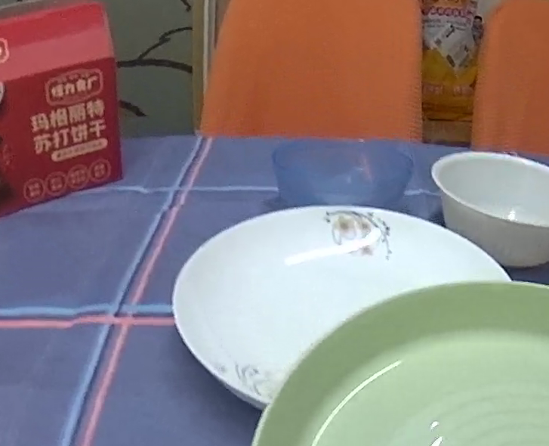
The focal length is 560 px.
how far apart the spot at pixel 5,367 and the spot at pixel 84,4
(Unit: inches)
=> 12.0 inches
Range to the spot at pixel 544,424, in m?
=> 0.157 meters
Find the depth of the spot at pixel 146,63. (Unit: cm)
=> 149.7 centimeters
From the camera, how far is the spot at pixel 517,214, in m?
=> 0.402 meters
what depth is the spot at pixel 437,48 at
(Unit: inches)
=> 48.8 inches
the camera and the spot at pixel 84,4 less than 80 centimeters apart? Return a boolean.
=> true
